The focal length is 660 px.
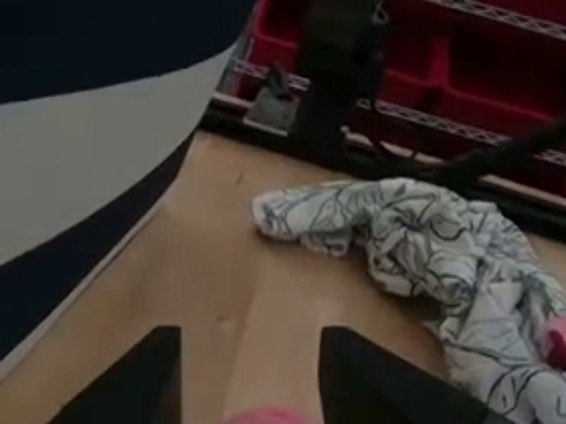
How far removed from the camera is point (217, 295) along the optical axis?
425 millimetres

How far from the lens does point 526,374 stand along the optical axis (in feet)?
1.189

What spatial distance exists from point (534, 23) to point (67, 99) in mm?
2061

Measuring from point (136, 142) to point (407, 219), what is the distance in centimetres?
25.0

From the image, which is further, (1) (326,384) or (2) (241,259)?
(2) (241,259)

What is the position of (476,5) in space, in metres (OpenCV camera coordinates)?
(0.563, -0.613, 2.063)

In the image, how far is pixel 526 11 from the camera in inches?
80.16

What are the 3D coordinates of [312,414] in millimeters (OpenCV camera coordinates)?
(15, 108, 347)

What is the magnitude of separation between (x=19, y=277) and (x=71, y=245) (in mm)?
46

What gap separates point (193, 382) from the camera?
339 mm

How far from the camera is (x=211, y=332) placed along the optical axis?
38.5 centimetres

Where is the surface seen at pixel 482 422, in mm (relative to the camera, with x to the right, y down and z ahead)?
(22, 23, 74)

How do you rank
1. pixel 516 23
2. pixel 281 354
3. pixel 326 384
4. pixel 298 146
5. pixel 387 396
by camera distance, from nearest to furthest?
pixel 387 396
pixel 326 384
pixel 281 354
pixel 298 146
pixel 516 23

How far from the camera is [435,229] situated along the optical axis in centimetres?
48.6

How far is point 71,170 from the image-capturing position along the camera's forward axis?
24.6cm

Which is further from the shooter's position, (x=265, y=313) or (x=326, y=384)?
(x=265, y=313)

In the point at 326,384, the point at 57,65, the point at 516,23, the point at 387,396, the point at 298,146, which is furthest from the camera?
the point at 516,23

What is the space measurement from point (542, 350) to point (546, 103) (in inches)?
75.32

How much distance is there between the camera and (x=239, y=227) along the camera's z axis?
53.0cm

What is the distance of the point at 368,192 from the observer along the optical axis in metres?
0.527

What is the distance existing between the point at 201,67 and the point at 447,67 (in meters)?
1.898

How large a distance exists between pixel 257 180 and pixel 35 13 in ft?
1.550

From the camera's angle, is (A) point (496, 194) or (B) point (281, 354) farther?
(A) point (496, 194)
